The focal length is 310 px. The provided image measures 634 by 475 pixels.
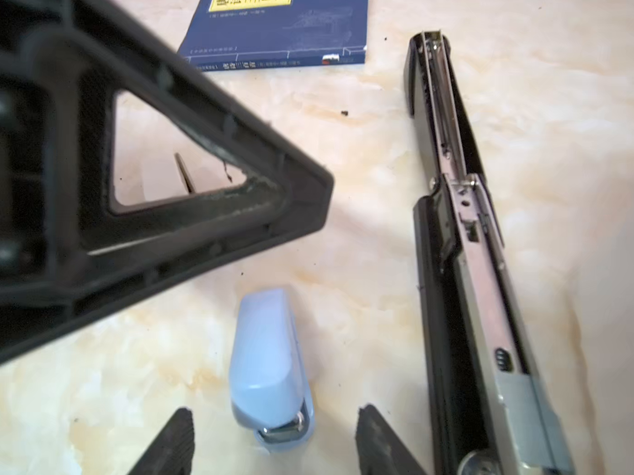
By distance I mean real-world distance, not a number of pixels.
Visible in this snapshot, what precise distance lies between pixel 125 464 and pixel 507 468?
0.484 ft

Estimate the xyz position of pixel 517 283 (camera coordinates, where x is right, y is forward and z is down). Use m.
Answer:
(0.097, 0.169, 0.022)

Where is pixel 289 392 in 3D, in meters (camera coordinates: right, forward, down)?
(-0.010, 0.102, 0.049)

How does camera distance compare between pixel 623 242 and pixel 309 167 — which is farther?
pixel 623 242

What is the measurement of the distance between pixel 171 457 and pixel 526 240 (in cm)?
19.0

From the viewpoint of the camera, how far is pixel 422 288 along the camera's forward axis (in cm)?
16.5

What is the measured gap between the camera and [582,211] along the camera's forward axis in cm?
19.1

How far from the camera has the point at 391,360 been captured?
0.148 meters

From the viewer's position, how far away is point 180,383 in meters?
0.142

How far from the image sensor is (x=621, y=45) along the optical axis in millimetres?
273

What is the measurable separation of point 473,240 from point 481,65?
0.616 feet

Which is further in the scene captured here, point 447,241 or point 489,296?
point 447,241

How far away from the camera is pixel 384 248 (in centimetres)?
18.2

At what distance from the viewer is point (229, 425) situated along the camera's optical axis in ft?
0.434

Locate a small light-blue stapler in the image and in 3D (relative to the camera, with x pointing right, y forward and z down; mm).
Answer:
[266, 362], at (-18, 104, 41)

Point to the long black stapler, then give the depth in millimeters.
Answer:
[454,239], 150 millimeters

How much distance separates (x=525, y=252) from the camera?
0.584 ft

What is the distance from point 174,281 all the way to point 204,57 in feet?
0.961

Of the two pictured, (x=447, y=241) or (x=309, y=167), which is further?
(x=447, y=241)
